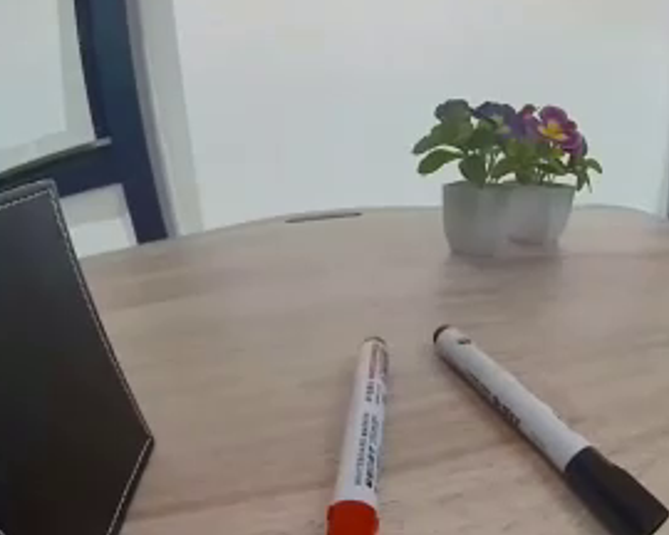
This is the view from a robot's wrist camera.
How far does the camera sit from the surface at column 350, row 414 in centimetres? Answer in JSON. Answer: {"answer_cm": 14.1}
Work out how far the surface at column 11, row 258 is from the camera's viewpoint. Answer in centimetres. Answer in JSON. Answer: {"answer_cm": 8.8}
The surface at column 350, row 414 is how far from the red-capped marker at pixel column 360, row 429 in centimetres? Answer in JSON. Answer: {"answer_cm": 1.1}
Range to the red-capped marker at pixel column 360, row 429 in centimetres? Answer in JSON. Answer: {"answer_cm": 13.2}
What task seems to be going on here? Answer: The robot or gripper may be about to pick up one of the markers.
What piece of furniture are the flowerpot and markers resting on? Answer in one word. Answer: table
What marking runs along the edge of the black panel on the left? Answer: a line of white stitching
